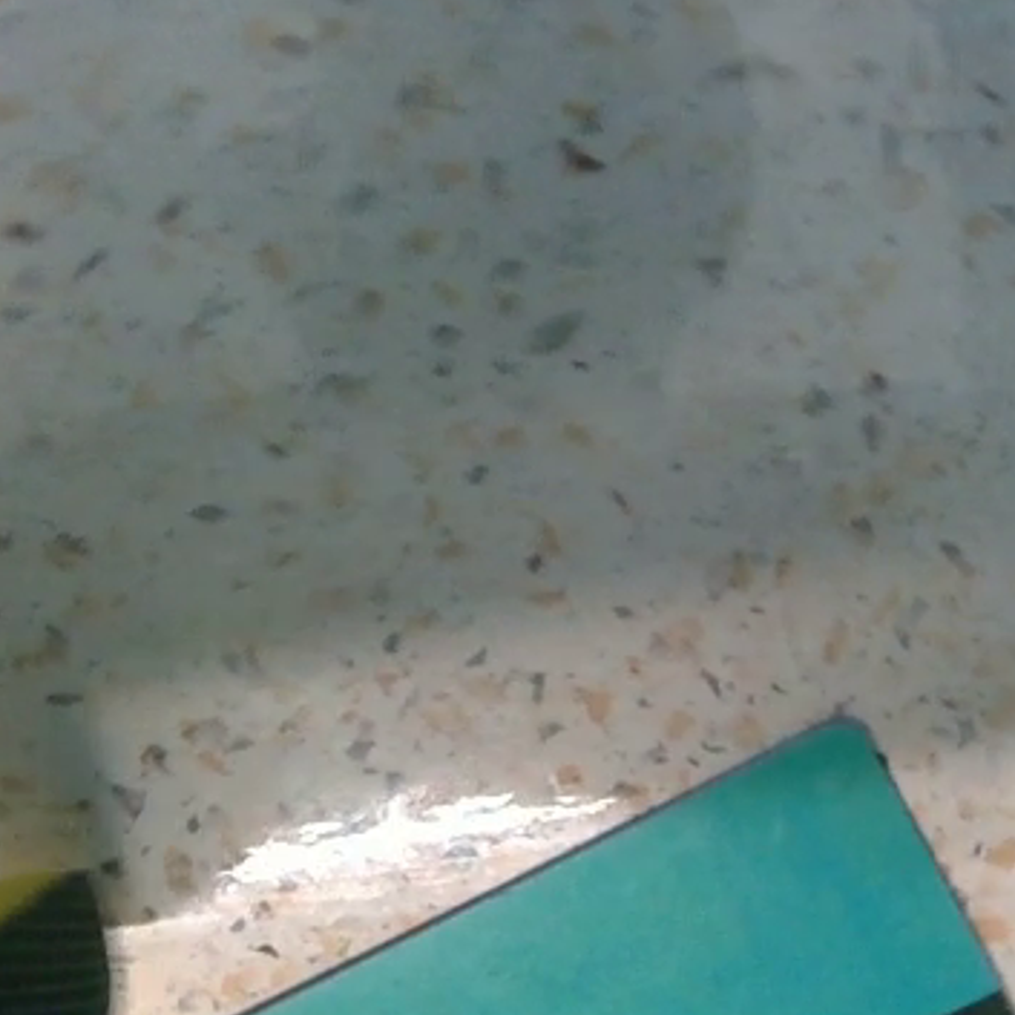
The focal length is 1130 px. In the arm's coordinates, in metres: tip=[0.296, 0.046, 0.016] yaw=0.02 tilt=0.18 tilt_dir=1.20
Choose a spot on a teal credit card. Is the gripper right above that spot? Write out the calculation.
Teal credit card: at (740, 996)
Going straight down, the gripper lands at: (603, 873)
Gap right in the image ≈ 0.013 m
Gap up in the image ≈ -0.015 m
Image right, in the arm's axes = (cos(yaw), sin(yaw)) = (cos(0.02), sin(0.02)) = (1.000, 0.020)
Image up, in the arm's axes = (-sin(yaw), cos(yaw)) = (-0.020, 1.000)
Move = gap right × image right + gap up × image up = 0.013 × (1.000, 0.020) + (-0.015) × (-0.020, 1.000) = (0.013, -0.015) m
New position = tip + move = (0.296, 0.046) + (0.013, -0.015) = (0.309, 0.031) m
Length of the move = √(0.013² + (-0.015)²) = 0.01985 m
Lined up (within 0.02 m)? 0.01985 < 0.02, so yes
